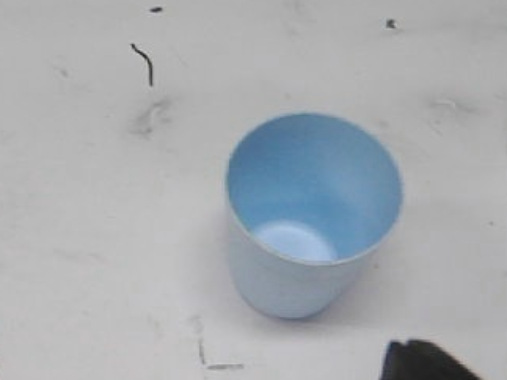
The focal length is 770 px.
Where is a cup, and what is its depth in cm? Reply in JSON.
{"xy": [314, 187], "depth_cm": 37.6}
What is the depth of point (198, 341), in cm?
37.1
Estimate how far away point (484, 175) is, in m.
0.43
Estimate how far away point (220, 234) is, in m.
0.40
